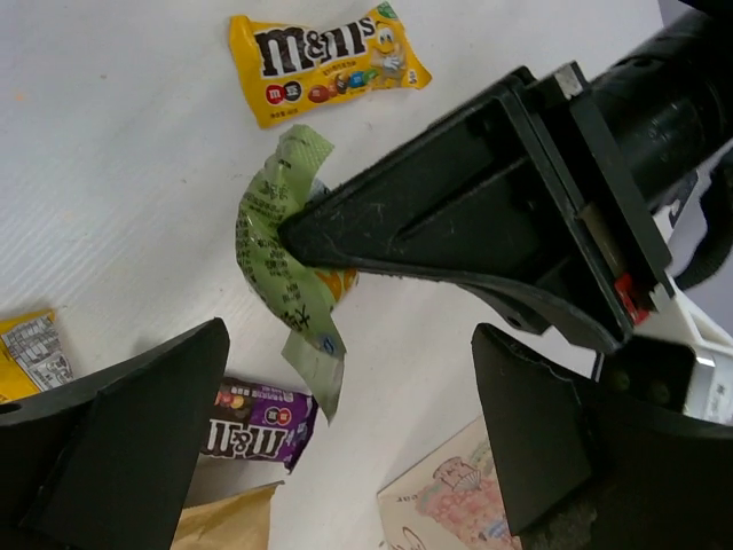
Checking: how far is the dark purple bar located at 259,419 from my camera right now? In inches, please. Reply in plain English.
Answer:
The distance between the lens and the dark purple bar located at 259,419 is 12.0 in.
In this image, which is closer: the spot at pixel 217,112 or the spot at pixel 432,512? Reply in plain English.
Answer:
Out of the spot at pixel 217,112 and the spot at pixel 432,512, closest to the camera is the spot at pixel 217,112.
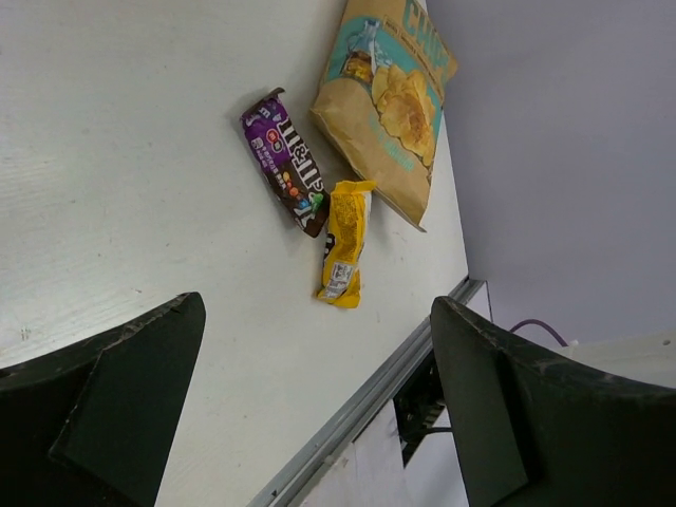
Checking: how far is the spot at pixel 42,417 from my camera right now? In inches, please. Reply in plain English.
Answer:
The distance between the lens and the spot at pixel 42,417 is 2.7 in.
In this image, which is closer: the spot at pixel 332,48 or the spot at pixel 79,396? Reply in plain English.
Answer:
Out of the spot at pixel 332,48 and the spot at pixel 79,396, closest to the camera is the spot at pixel 79,396.
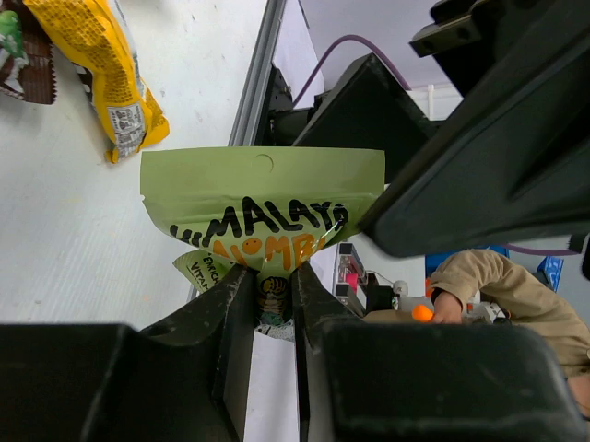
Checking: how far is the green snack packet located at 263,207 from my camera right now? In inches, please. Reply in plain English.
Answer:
The distance between the lens and the green snack packet located at 263,207 is 5.0 in.
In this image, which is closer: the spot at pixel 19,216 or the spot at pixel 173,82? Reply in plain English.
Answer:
Out of the spot at pixel 19,216 and the spot at pixel 173,82, closest to the camera is the spot at pixel 19,216.
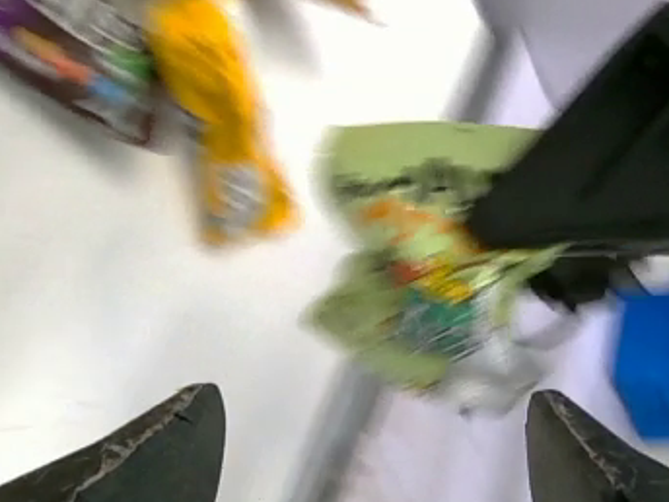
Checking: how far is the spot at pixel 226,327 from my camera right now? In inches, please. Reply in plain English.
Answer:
The distance between the lens and the spot at pixel 226,327 is 15.5 in.
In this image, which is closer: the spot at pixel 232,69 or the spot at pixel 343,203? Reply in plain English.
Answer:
Out of the spot at pixel 232,69 and the spot at pixel 343,203, closest to the camera is the spot at pixel 343,203.
